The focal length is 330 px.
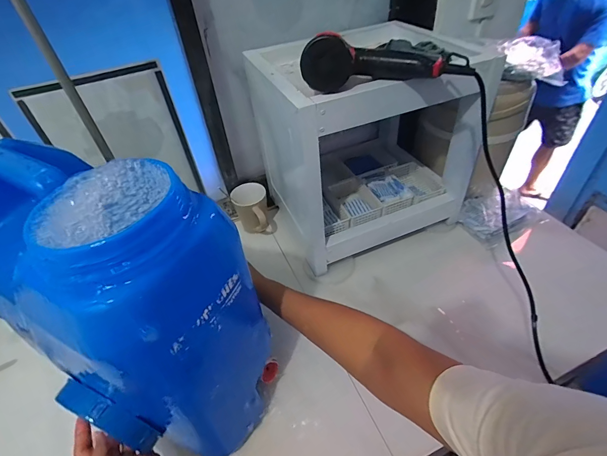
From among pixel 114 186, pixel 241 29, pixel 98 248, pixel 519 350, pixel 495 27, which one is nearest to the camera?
pixel 98 248

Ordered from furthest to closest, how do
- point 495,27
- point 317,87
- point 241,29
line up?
point 495,27, point 241,29, point 317,87

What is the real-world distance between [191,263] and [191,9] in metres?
0.476

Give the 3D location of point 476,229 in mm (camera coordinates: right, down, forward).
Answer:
(379, 3, 734)

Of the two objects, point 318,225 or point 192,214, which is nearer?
point 192,214

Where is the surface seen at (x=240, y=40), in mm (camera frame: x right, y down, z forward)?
(-125, -369, 660)

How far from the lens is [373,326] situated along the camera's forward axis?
1.304 feet

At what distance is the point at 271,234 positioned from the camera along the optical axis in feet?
2.632

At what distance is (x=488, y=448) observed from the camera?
23.0 centimetres

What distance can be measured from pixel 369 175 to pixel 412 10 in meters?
0.355

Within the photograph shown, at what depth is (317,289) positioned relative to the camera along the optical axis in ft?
2.222

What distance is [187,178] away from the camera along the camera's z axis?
2.393 feet

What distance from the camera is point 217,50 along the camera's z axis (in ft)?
2.160

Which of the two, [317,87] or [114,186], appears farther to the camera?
[317,87]

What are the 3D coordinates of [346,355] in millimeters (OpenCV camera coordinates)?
(52, 154, 403)

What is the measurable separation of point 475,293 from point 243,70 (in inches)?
25.29

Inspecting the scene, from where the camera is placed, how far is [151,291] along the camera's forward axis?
0.257 meters

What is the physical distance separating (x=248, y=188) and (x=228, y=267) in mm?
451

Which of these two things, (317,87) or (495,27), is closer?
(317,87)

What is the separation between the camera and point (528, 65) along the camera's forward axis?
627 mm

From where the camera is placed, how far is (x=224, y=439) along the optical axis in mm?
448

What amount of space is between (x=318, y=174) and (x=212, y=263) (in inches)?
10.49

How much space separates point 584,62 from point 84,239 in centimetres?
237.6
